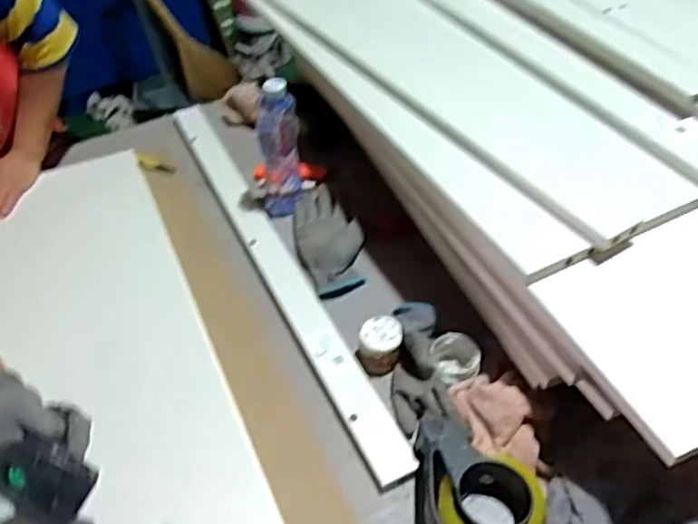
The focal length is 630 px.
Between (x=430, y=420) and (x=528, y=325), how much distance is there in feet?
0.501

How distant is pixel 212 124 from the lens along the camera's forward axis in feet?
3.846

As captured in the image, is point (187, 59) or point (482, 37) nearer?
point (482, 37)

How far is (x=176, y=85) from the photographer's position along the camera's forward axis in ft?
7.739

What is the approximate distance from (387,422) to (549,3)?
0.722m

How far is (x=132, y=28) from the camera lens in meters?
2.209

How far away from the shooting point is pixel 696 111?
2.682 feet

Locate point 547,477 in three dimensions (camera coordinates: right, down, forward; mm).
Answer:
(220, 238, 700)

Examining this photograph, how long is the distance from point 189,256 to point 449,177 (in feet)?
1.304

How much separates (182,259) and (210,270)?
4.6cm

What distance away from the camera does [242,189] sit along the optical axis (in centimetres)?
105.5

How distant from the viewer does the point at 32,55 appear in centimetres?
93.7

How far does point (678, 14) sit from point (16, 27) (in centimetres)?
121.7

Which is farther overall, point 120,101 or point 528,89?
point 120,101

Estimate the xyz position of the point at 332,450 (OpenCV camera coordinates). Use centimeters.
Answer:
(-2.0, 21.9, 73.7)

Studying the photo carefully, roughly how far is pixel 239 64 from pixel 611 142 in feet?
6.553

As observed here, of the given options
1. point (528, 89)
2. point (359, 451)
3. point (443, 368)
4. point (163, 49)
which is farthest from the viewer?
point (163, 49)

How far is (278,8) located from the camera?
1.109m

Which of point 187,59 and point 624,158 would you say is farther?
point 187,59

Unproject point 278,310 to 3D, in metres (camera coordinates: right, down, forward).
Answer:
(-0.096, 0.066, 0.868)

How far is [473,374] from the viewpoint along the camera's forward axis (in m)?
0.768

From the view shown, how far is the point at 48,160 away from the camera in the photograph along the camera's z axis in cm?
104.8

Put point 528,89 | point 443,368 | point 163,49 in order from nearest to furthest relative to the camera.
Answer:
1. point 443,368
2. point 528,89
3. point 163,49
